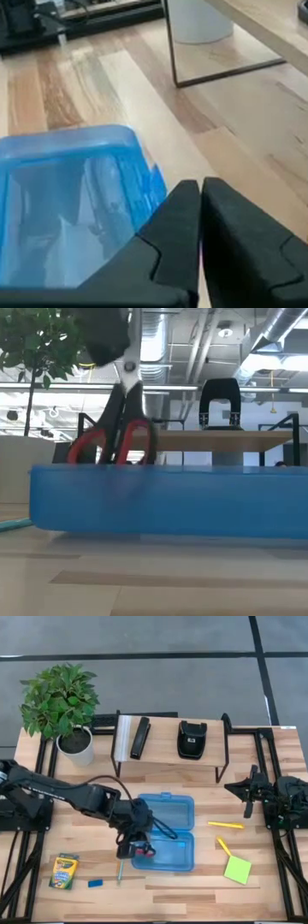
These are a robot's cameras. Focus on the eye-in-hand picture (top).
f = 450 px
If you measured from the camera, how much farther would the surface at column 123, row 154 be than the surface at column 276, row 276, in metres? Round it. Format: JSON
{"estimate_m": 0.37}

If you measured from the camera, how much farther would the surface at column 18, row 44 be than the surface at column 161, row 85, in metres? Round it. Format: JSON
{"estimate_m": 0.16}

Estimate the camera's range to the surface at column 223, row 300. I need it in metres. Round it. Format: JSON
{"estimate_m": 0.08}

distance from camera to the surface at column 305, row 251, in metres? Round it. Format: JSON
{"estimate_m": 0.07}

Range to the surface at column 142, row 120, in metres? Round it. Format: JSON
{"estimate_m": 0.48}

